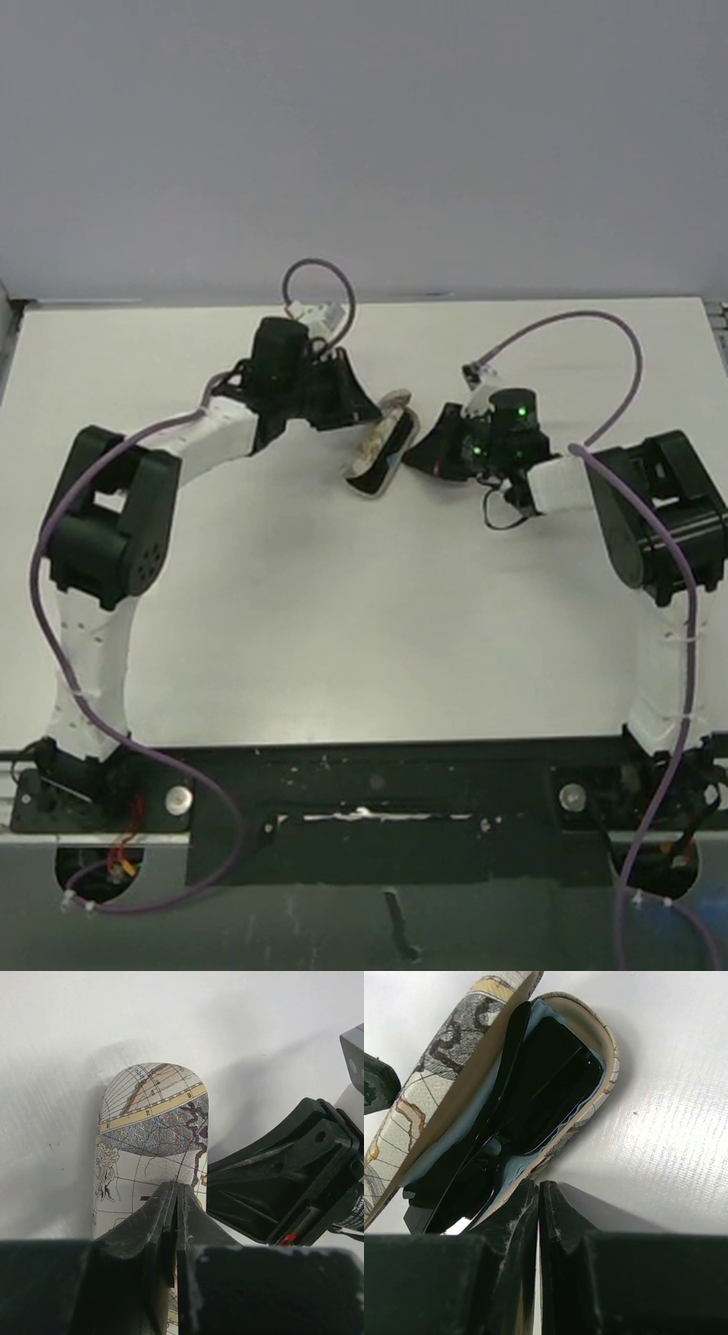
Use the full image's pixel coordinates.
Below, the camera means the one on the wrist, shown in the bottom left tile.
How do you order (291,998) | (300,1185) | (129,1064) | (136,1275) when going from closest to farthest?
(136,1275), (300,1185), (129,1064), (291,998)

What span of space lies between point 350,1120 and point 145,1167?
0.137 metres

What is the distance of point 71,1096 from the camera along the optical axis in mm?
187

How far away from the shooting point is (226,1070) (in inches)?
10.68

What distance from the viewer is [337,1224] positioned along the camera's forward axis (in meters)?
0.196

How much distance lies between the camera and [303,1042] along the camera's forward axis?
0.349 m

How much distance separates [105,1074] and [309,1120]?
0.455 feet

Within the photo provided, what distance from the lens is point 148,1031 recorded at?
8.69 inches

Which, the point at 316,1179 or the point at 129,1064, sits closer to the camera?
the point at 316,1179

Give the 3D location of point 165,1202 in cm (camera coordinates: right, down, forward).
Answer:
(-0.6, 1.9, 11.2)

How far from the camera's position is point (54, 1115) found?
181mm

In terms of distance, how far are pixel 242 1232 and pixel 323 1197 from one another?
65mm

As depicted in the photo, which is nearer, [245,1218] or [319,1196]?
[319,1196]

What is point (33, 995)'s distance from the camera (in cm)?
17.3

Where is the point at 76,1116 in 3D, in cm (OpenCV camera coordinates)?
(-6.7, -2.3, 18.9)

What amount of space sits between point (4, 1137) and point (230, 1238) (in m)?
0.144

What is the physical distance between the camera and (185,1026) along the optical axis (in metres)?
0.242

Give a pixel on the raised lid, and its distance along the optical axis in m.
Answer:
(149, 1123), 0.156 m
